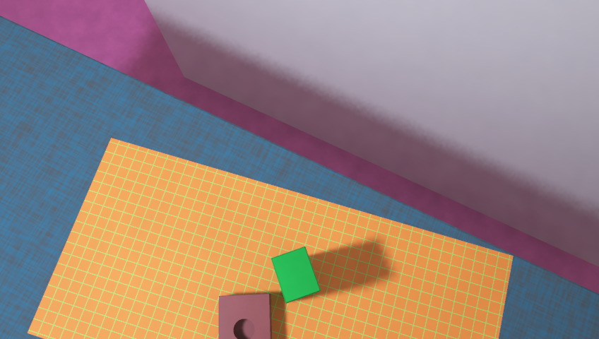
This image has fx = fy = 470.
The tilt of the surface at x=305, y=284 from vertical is 90°.
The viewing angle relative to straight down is 15°.
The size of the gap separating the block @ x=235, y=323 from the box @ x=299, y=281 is 0.013 m.
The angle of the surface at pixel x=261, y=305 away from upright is 90°.
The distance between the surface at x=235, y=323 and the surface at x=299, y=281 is 0.101 m.
